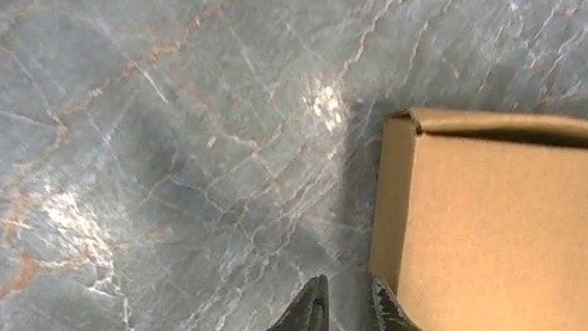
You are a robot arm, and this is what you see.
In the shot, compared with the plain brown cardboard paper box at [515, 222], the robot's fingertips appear lower.
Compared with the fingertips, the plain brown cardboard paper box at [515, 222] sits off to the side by 5 cm to the right.
